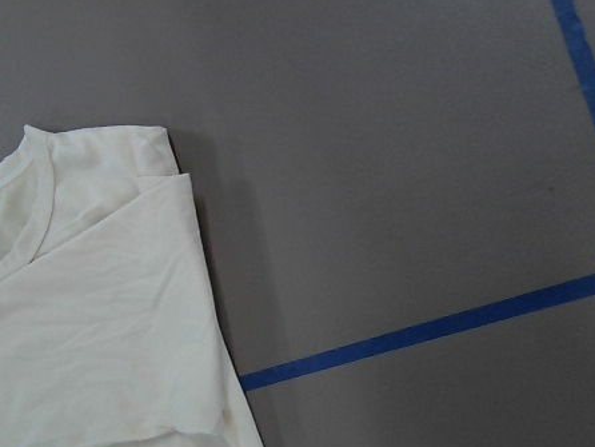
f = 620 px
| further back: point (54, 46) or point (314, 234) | Point (54, 46) |
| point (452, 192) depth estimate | 32.9cm |
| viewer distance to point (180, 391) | 36.0cm |
